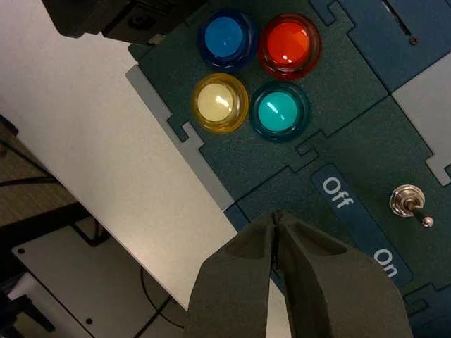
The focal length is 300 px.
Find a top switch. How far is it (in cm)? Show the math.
Location: (408, 205)
Edges: (408, 217), (420, 190)
Apparent size = √((420 − 408)² + (217 − 190)²) = 30 px
Physical size ≈ 1.5 cm
Distance from the camera = focal length × physical size ÷ apparent size = 300 × 1.5 ÷ 30 = 15.0 cm
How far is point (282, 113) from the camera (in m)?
0.150
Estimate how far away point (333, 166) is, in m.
0.156
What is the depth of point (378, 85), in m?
0.147
